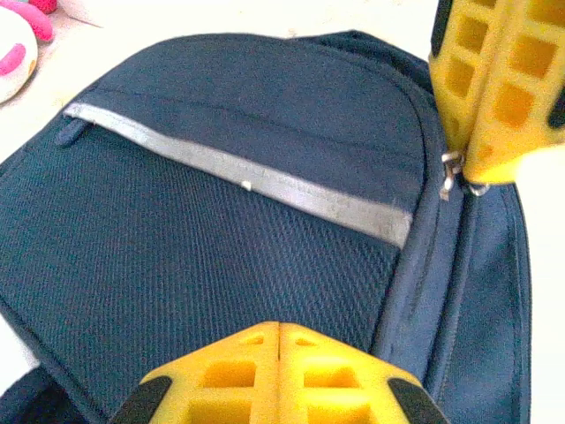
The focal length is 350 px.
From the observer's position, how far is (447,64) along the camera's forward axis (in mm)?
99

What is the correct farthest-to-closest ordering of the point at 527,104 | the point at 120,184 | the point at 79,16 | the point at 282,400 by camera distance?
the point at 79,16 > the point at 120,184 > the point at 527,104 > the point at 282,400

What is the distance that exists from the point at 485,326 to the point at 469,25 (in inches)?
4.54

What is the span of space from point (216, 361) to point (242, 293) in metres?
0.048

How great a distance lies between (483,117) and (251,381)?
0.287 ft

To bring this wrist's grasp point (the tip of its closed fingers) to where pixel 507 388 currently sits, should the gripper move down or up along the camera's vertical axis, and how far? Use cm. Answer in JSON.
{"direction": "down", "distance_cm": 3.5}

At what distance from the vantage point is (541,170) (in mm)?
223

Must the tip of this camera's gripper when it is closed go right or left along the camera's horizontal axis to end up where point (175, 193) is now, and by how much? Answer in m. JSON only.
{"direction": "left", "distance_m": 0.046}

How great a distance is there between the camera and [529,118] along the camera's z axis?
0.254 ft

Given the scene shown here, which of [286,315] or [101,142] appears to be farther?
[101,142]

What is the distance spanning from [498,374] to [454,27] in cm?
13.1

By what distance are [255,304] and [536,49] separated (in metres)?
0.099

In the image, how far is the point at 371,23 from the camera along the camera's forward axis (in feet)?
1.027

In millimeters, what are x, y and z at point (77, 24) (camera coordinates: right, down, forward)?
(-243, -232, 418)

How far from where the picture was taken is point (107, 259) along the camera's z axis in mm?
149

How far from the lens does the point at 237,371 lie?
7.3cm

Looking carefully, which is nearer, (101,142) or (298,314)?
(298,314)

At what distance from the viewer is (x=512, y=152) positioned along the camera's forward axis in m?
0.085

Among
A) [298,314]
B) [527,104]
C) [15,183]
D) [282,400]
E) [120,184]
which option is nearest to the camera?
[282,400]

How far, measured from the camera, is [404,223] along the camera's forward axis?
0.101m

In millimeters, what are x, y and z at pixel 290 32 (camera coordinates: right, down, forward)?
(13, -176, 333)

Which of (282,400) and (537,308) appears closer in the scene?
(282,400)

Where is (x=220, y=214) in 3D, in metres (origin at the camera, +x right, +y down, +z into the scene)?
(-0.022, 0.000, 0.138)

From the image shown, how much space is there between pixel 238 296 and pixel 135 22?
39.9 cm

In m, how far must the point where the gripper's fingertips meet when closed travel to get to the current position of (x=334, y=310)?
0.020

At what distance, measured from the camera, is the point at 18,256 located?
172 millimetres

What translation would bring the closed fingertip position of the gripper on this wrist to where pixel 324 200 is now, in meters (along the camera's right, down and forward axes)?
(0.015, -0.039, 0.023)
